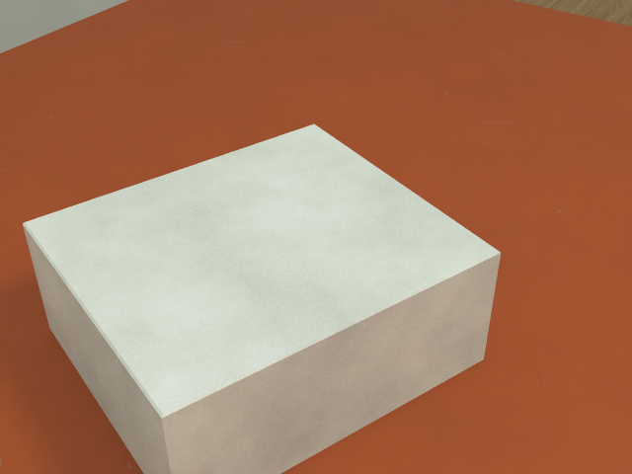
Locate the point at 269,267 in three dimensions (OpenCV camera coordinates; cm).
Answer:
(-1.6, 1.0, 28.8)

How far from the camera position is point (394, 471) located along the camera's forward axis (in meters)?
0.28

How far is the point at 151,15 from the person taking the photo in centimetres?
62.3

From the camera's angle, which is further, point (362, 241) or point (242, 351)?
point (362, 241)

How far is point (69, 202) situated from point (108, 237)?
5.02 inches

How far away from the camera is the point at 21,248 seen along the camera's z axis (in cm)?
38.8

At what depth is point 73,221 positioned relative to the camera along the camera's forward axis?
12.24 inches

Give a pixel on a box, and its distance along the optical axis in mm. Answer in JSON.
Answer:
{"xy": [261, 303], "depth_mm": 273}

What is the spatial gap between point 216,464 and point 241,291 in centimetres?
5.6

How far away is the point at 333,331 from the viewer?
0.860ft

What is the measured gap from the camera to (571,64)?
0.55 metres

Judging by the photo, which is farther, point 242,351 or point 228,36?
point 228,36

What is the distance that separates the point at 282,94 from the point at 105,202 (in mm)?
218

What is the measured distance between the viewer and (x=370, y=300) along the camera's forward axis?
10.77 inches

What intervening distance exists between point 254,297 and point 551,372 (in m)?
0.13

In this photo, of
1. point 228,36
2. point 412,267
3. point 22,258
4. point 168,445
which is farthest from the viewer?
point 228,36

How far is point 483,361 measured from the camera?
32.7cm

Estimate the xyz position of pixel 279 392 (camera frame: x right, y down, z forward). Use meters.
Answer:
(-0.011, 0.049, 0.260)
